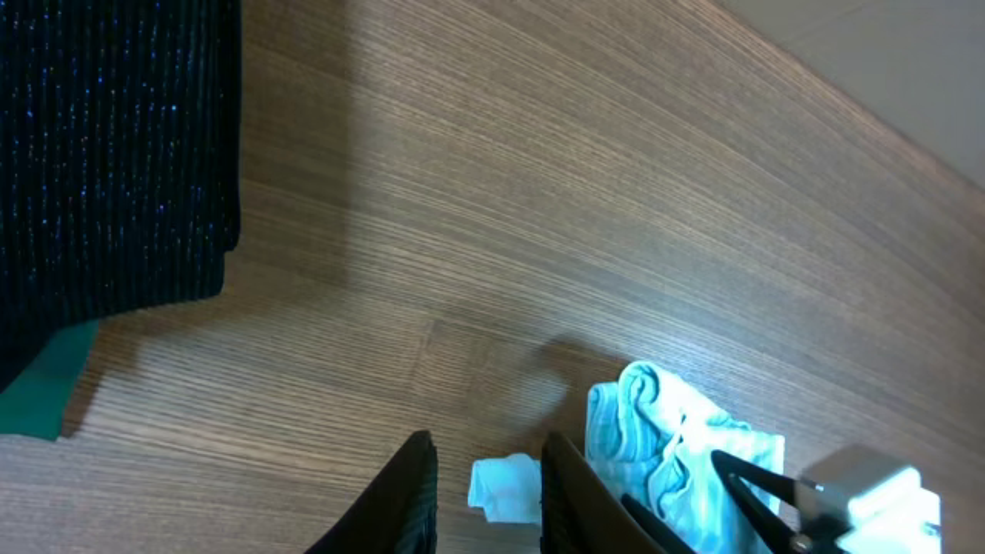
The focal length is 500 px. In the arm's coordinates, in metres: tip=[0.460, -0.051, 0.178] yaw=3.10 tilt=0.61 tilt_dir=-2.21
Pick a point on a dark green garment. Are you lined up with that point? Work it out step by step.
Dark green garment: at (36, 397)
Going straight down, the gripper lands at: (364, 350)
Offset right in the image ≈ -0.138 m
Offset up in the image ≈ -0.014 m
Image right, in the arm's axes = (cos(yaw), sin(yaw)) = (cos(3.10), sin(3.10)) = (-0.999, 0.042)
Image up, in the arm's axes = (-sin(yaw), cos(yaw)) = (-0.042, -0.999)
Move = offset right × image right + offset up × image up = -0.138 × (-0.999, 0.042) + (-0.014) × (-0.042, -0.999) = (0.138, 0.008) m
New position = tip + move = (0.460, -0.051) + (0.138, 0.008) = (0.598, -0.043) m
Distance to move = √(0.138² + 0.008²) = 0.138 m
Lined up (within 0.02 m)? 0.138 ≥ 0.02, so no
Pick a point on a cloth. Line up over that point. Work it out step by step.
Cloth: at (504, 490)
Going straight down, the gripper lands at: (364, 350)
Offset right in the image ≈ 0.076 m
Offset up in the image ≈ -0.080 m
Image right, in the arm's axes = (cos(yaw), sin(yaw)) = (cos(3.10), sin(3.10)) = (-0.999, 0.042)
Image up, in the arm's axes = (-sin(yaw), cos(yaw)) = (-0.042, -0.999)
Move = offset right × image right + offset up × image up = 0.076 × (-0.999, 0.042) + (-0.080) × (-0.042, -0.999) = (-0.073, 0.083) m
New position = tip + move = (0.460, -0.051) + (-0.073, 0.083) = (0.387, 0.032) m
Distance to move = √((-0.073)² + 0.083²) = 0.111 m
Lined up already (within 0.02 m)? 0.111 ≥ 0.02, so no
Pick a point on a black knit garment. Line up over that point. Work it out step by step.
Black knit garment: at (120, 68)
Going straight down, the gripper lands at: (364, 350)
Offset right in the image ≈ -0.077 m
Offset up in the image ≈ 0.086 m
Image right, in the arm's axes = (cos(yaw), sin(yaw)) = (cos(3.10), sin(3.10)) = (-0.999, 0.042)
Image up, in the arm's axes = (-sin(yaw), cos(yaw)) = (-0.042, -0.999)
Move = offset right × image right + offset up × image up = -0.077 × (-0.999, 0.042) + 0.086 × (-0.042, -0.999) = (0.073, -0.089) m
New position = tip + move = (0.460, -0.051) + (0.073, -0.089) = (0.533, -0.140) m
Distance to move = √(0.073² + (-0.089)²) = 0.115 m
Lined up already (within 0.02 m)? 0.115 ≥ 0.02, so no
